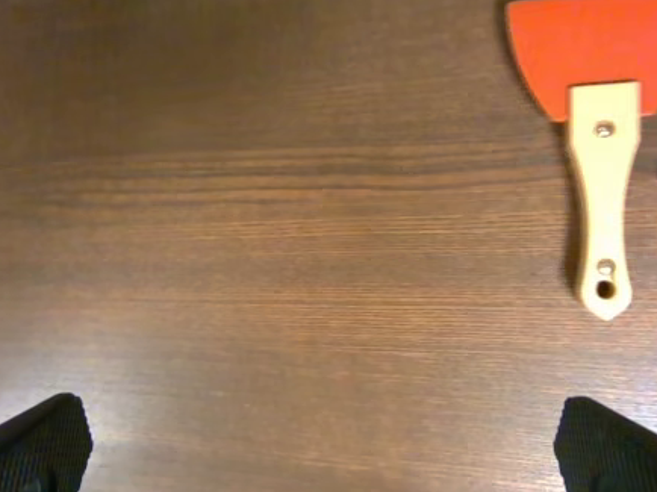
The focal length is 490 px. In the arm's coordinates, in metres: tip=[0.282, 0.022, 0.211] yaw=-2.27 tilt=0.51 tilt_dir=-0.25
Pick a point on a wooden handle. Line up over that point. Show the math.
Wooden handle: at (603, 120)
Going straight down, the gripper lands at: (403, 305)
Error right in the picture ≈ 0.111 m
Error up in the picture ≈ 0.108 m
Picture right, in the arm's axes = (cos(yaw), sin(yaw)) = (cos(-2.27), sin(-2.27)) = (-0.644, -0.765)
Picture up, in the arm's axes = (-sin(yaw), cos(yaw)) = (0.765, -0.644)
Move = error right × picture right + error up × picture up = 0.111 × (-0.644, -0.765) + 0.108 × (0.765, -0.644) = (0.011, -0.154) m
Goal = tip + move = (0.282, 0.022) + (0.011, -0.154) = (0.293, -0.132) m
Length of the move = √(0.011² + (-0.154)²) = 0.154 m
Lined up before the move (within 0.02 m)? 0.154 ≥ 0.02, so no
